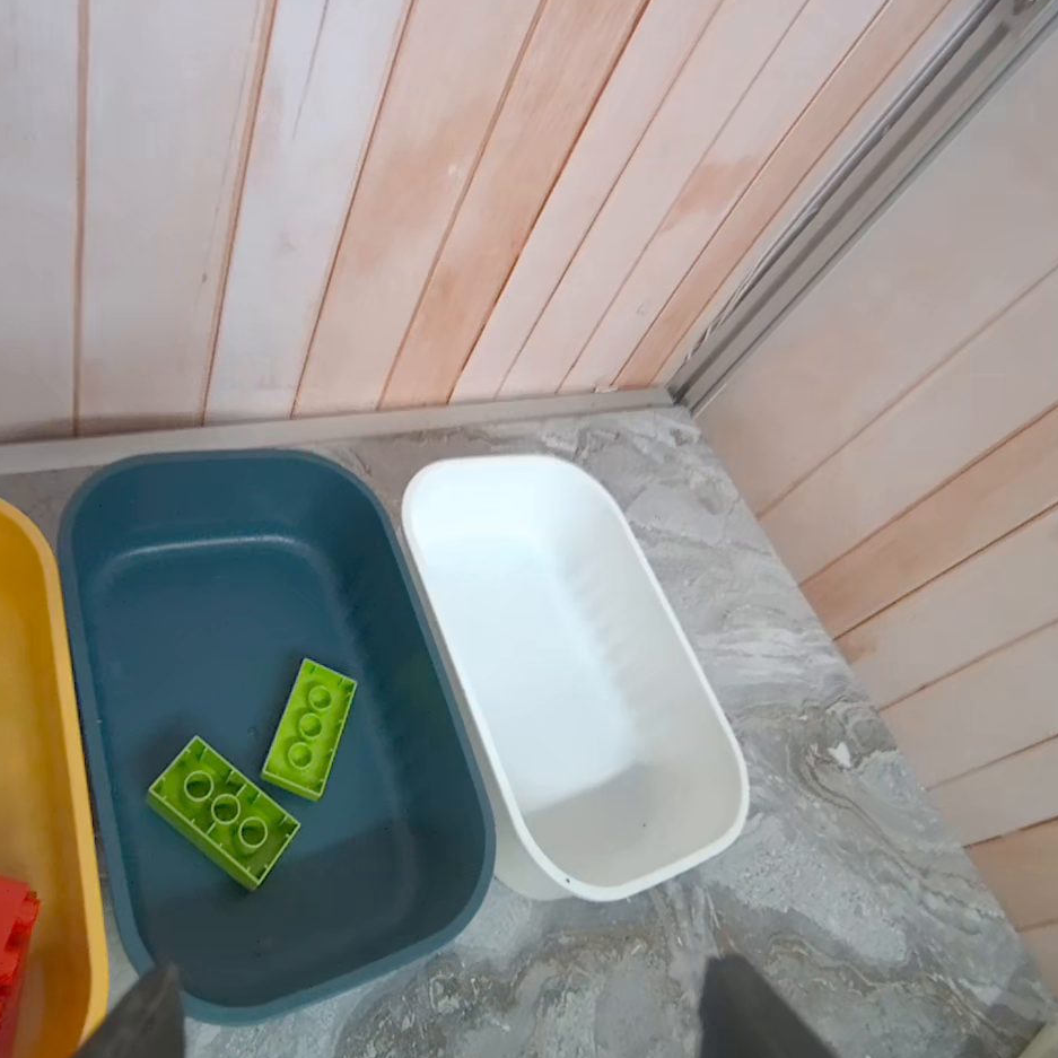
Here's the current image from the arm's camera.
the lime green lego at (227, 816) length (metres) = 0.064
